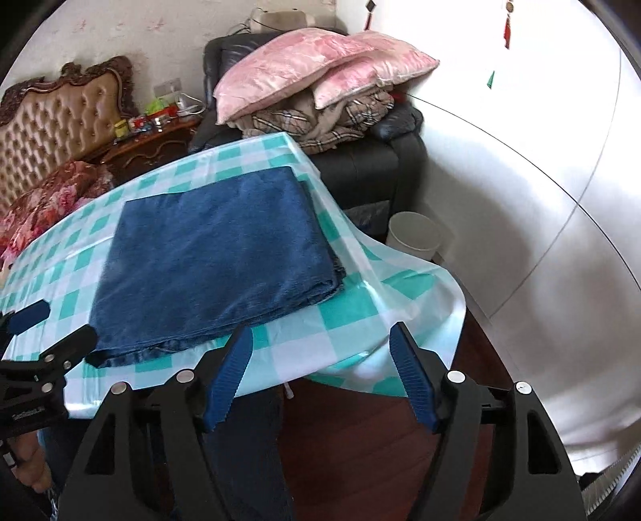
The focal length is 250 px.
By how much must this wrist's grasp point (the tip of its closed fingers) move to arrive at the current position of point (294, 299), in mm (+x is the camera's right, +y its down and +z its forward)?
(-26, -6, 91)

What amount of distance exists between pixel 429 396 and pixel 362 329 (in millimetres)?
169

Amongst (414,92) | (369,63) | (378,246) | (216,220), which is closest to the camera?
(216,220)

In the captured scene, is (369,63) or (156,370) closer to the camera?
(156,370)

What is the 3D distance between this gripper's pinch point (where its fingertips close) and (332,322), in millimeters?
113

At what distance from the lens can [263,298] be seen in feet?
0.691

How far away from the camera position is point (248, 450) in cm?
21.8

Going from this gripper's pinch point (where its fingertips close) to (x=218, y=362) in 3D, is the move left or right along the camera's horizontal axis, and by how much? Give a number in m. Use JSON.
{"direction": "left", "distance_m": 0.039}

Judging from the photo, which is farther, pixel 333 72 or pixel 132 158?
pixel 132 158

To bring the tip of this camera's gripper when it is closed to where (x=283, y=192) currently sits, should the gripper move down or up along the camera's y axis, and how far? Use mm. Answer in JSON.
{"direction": "up", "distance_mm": 131}

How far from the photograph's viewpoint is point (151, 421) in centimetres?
5.4

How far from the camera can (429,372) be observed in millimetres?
75

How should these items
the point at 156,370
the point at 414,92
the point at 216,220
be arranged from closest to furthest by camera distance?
1. the point at 156,370
2. the point at 216,220
3. the point at 414,92

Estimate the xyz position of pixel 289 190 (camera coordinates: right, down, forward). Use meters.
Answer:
(-0.042, -0.096, 0.307)

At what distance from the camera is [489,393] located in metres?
0.065

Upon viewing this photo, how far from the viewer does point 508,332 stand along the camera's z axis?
71.6cm

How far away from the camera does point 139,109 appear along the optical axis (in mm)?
972

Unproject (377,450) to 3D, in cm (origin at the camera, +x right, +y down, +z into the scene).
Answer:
(18.4, 61.4, 63.4)

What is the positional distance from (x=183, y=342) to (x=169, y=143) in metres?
1.145

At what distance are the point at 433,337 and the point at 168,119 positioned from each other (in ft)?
4.735

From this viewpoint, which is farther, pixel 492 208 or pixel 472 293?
pixel 472 293

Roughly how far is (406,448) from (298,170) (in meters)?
0.880

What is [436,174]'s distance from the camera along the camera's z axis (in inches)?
34.90

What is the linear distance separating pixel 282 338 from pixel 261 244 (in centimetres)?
10.4

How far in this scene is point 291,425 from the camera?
694 millimetres

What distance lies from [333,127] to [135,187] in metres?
0.666

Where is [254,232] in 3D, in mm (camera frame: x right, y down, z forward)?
(-78, -38, 277)
